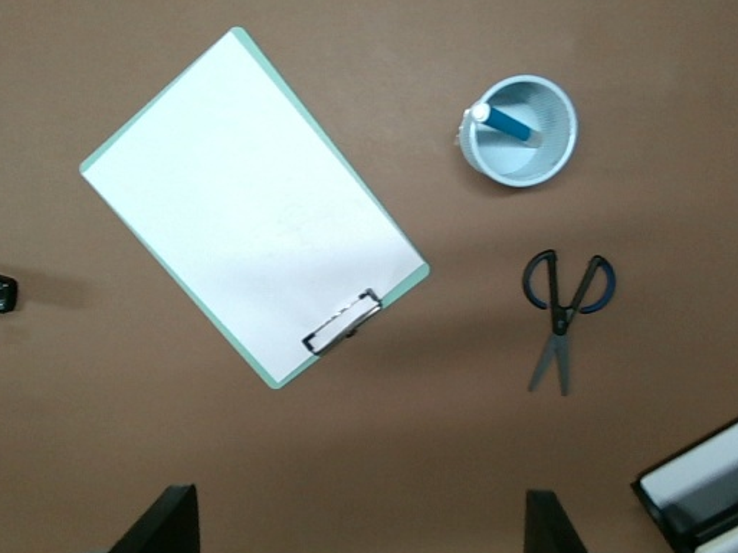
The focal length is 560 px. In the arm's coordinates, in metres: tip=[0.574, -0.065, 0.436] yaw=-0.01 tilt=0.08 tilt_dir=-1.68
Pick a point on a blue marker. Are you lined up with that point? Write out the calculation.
Blue marker: at (484, 114)
Where the gripper would land: (392, 275)
Error right in the picture ≈ 0.079 m
Error up in the picture ≈ 0.148 m
Picture right, in the arm's axes = (cos(yaw), sin(yaw)) = (cos(-0.01), sin(-0.01)) = (1.000, -0.010)
Picture up, in the arm's axes = (-sin(yaw), cos(yaw)) = (0.010, 1.000)
Move = error right · picture right + error up · picture up = 0.079 · (1.000, -0.010) + 0.148 · (0.010, 1.000) = (0.080, 0.147) m
Target = tip + move = (0.574, -0.065) + (0.080, 0.147) = (0.654, 0.082) m
Length of the move = √(0.080² + 0.147²) = 0.167 m
Lined up (within 0.02 m)? 0.167 ≥ 0.02, so no
